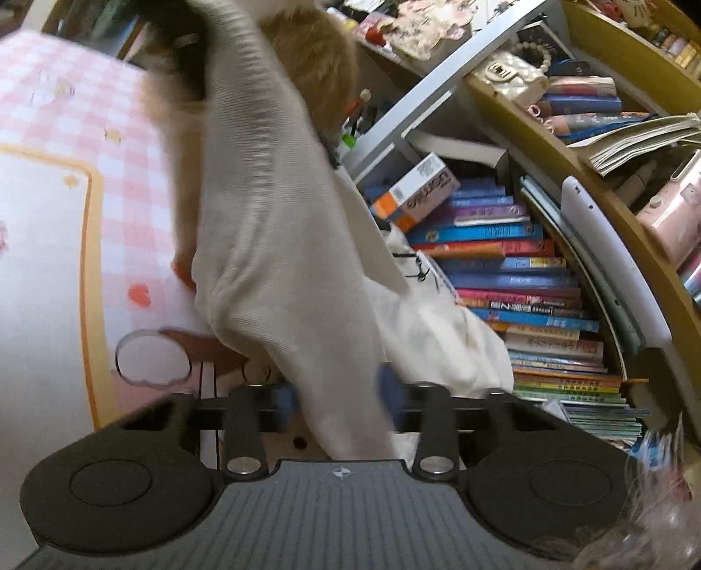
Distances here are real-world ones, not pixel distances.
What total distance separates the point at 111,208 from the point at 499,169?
0.465 meters

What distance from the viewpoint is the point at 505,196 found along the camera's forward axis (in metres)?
0.423

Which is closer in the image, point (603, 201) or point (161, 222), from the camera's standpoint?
point (161, 222)

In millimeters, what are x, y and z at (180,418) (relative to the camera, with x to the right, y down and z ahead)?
(-39, 31, 69)

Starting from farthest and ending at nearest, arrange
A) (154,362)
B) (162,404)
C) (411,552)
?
(154,362) > (162,404) > (411,552)

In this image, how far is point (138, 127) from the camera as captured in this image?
265mm

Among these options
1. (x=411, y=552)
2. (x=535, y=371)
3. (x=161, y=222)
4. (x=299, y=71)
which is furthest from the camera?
(x=535, y=371)

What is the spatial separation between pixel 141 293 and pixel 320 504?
167 millimetres

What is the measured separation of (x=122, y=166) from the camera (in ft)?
0.698

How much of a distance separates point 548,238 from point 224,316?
0.433 meters

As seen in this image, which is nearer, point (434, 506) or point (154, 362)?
point (434, 506)

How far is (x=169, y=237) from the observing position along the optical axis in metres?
0.209

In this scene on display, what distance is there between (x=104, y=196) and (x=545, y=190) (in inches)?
21.40

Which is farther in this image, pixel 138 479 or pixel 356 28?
pixel 356 28

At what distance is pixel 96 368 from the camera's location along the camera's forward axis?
11.9cm

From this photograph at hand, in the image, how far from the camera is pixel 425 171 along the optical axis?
41.9cm

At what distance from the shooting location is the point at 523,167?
0.436 meters

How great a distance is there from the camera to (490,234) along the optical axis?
0.424m

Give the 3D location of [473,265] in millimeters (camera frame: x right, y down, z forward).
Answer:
(189, -38, 435)

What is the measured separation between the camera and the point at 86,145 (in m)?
0.192

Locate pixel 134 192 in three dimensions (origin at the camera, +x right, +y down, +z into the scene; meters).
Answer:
(-0.155, -0.076, 0.205)

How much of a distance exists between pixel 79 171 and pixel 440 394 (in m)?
0.263

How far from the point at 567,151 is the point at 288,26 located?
36.7 centimetres
